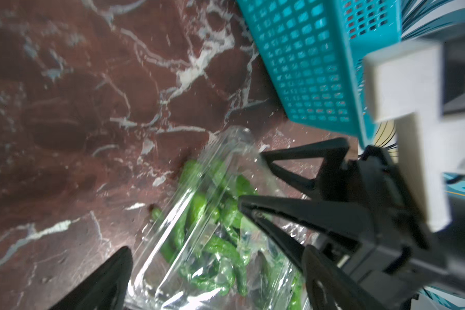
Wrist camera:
1. how to center the jaws on the teal basket at (x=314, y=38)? left or right, up or down, how much
a) right 9.5 centimeters, up 10.6 centimeters b) right 9.5 centimeters, down 10.6 centimeters c) left 9.5 centimeters, down 10.6 centimeters d) left 9.5 centimeters, up 10.6 centimeters
a
2. Tool tip moves 20 centimeters along its heading. Still short of the teal basket at (x=314, y=38) afterwards?
a) Yes b) No
b
3. Could you estimate how far the pepper at (x=217, y=246) is from the fingertips of the gripper?
a) 8.1 centimeters b) 4.0 centimeters
a
